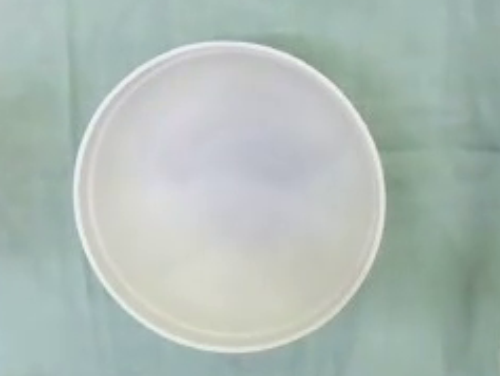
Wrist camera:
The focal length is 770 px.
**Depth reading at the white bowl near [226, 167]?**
Approximately 30.8 centimeters.

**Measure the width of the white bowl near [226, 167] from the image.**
Approximately 11.4 centimeters.

